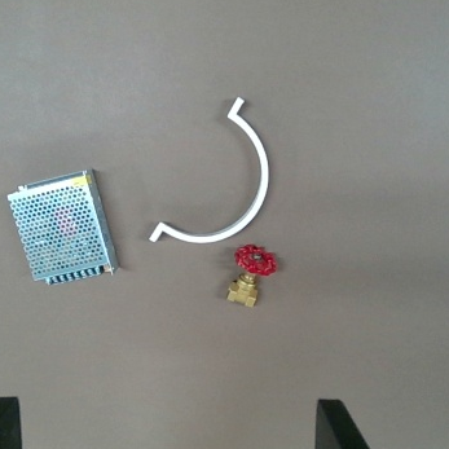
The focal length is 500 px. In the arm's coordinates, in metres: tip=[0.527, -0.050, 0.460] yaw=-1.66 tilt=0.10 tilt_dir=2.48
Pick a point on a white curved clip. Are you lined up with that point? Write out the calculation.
White curved clip: pixel (162, 228)
Going straight down, the gripper lands at: (210, 224)
Error right in the picture: about -0.057 m
Error up in the picture: about -0.001 m
Picture right, in the arm's axes = (cos(yaw), sin(yaw)) = (cos(-1.66), sin(-1.66)) = (-0.089, -0.996)
Picture up, in the arm's axes = (-sin(yaw), cos(yaw)) = (0.996, -0.089)
Move = error right * picture right + error up * picture up = -0.057 * (-0.089, -0.996) + (-0.001) * (0.996, -0.089) = (0.004, 0.057) m
New position = tip + move = (0.527, -0.050) + (0.004, 0.057) = (0.531, 0.007) m
Length of the move = sqrt(0.004^2 + 0.057^2) = 0.057 m
Lined up (within 0.02 m)? 0.057 >= 0.02, so no
